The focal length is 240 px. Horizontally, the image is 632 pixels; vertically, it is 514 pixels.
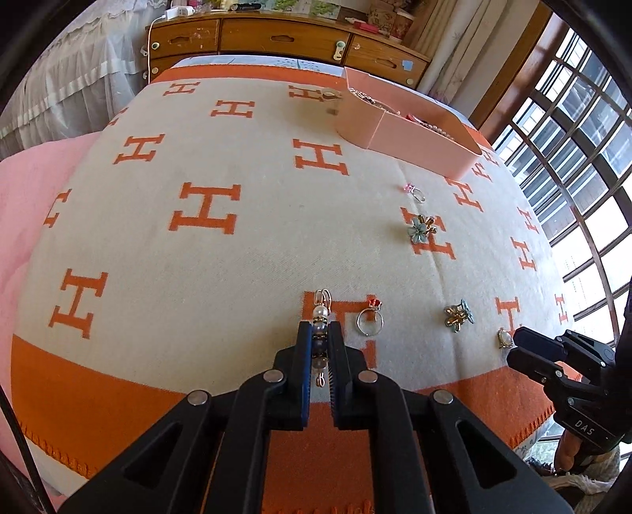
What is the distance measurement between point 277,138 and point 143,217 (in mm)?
135

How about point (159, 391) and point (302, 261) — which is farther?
point (302, 261)

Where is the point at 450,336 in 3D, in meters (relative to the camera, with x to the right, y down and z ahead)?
(0.096, 0.048, 0.147)

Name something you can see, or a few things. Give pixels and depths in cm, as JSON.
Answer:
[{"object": "gold pearl safety-pin brooch", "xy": [320, 312], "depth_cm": 12.9}, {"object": "red stone", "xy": [370, 319], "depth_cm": 14.0}]

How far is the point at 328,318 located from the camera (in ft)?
0.443

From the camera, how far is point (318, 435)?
0.341 ft

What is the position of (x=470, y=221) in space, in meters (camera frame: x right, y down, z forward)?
(0.162, -0.049, 0.213)

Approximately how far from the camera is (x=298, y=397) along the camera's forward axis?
7.1cm

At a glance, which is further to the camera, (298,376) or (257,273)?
(257,273)

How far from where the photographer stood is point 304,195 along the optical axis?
0.172m

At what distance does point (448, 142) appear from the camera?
0.197m

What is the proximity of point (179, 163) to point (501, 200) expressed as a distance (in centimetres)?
39.3

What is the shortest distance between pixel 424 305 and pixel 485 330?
2.69 inches

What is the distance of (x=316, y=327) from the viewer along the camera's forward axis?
0.393ft

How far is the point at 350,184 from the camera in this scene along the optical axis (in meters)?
0.189

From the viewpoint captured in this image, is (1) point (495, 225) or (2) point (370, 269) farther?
(1) point (495, 225)

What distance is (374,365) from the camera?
0.420 ft
